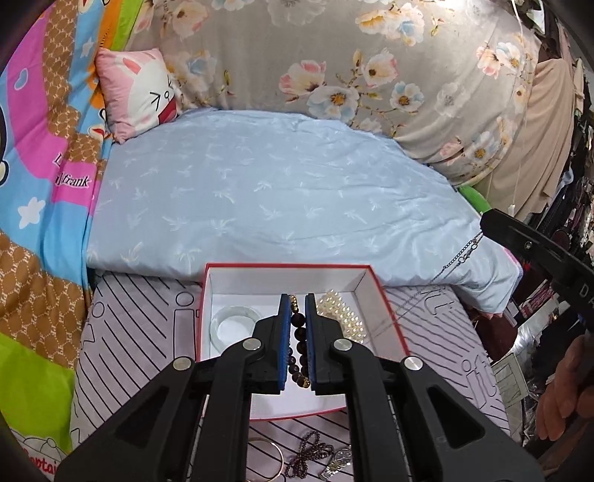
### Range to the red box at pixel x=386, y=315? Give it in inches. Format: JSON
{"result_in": 10.6}

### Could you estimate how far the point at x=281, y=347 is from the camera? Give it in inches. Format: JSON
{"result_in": 3.2}

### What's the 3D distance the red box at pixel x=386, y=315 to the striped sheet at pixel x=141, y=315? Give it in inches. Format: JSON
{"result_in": 12.8}

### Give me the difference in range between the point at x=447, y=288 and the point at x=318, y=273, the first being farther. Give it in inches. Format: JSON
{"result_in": 4.2}

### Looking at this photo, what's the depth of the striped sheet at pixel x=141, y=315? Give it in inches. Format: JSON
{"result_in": 9.5}

